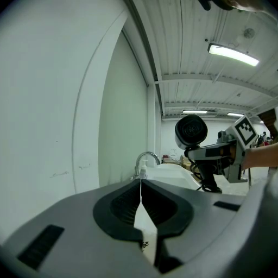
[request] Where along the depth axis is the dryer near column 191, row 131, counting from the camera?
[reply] 0.16 m
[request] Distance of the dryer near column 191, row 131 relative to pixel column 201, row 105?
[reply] 4.21 m
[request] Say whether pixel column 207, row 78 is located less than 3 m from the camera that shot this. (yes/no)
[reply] Yes
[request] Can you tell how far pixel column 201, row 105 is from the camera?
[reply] 3.01 m
